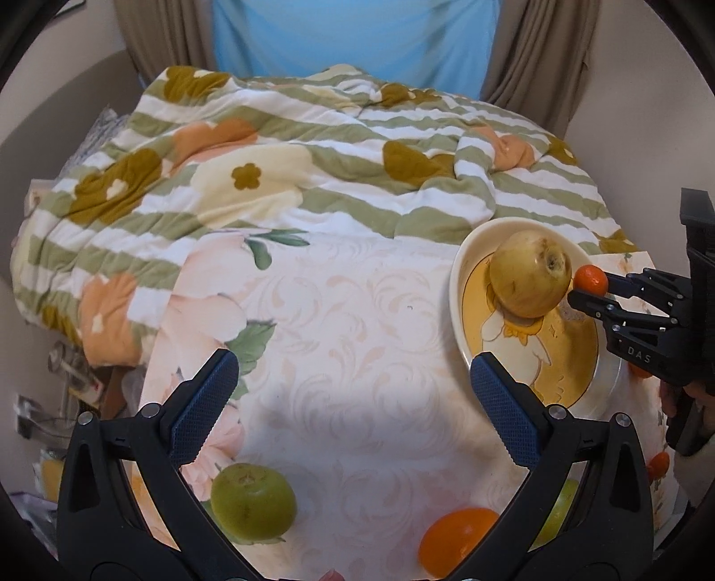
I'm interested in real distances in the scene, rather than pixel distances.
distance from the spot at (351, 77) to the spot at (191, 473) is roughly one hundred thirteen centimetres
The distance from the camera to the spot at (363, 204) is fifty-three centimetres.
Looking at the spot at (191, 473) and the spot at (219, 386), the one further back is the spot at (191, 473).
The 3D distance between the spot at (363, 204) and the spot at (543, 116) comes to one hundred twenty-two centimetres.
